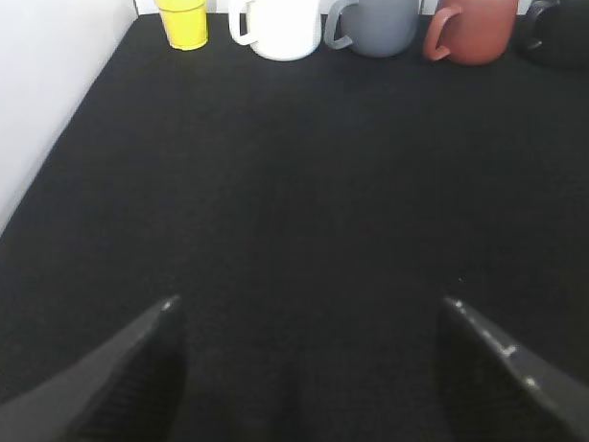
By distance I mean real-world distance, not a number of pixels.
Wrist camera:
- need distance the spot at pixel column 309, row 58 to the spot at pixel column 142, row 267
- Approximately 0.323 metres
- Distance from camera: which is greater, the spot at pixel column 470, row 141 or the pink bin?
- I can't see the pink bin here.
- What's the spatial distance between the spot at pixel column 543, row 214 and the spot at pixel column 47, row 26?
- Approximately 0.480 metres
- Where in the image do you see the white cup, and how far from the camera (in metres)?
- column 278, row 22, 0.506 metres
